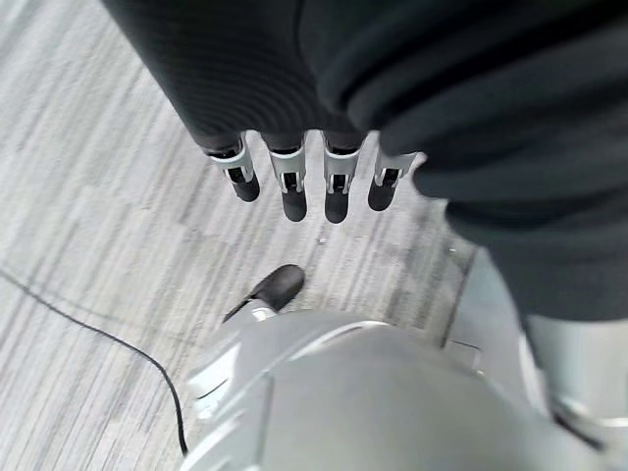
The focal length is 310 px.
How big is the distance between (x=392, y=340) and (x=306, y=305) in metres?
0.415

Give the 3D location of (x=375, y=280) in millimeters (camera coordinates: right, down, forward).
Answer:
(107, 52, 600)

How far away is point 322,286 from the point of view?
0.590 meters

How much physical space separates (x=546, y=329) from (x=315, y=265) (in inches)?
20.23

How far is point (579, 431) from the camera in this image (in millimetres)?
105

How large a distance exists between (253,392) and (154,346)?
0.482 m

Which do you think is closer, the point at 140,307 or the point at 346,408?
the point at 346,408

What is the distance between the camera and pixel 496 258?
0.217ft

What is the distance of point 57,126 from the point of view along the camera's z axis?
1.869 ft

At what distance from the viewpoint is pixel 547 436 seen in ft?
0.336

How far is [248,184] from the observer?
6.91 inches

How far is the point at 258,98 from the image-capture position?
0.072 m

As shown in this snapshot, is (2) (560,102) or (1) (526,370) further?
(1) (526,370)

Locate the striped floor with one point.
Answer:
(87,196)

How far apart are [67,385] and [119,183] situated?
377 mm

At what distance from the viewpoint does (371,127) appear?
6.3cm

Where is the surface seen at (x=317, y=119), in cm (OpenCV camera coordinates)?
(-0.1, -3.5, 7.9)

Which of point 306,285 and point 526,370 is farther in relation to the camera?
point 306,285
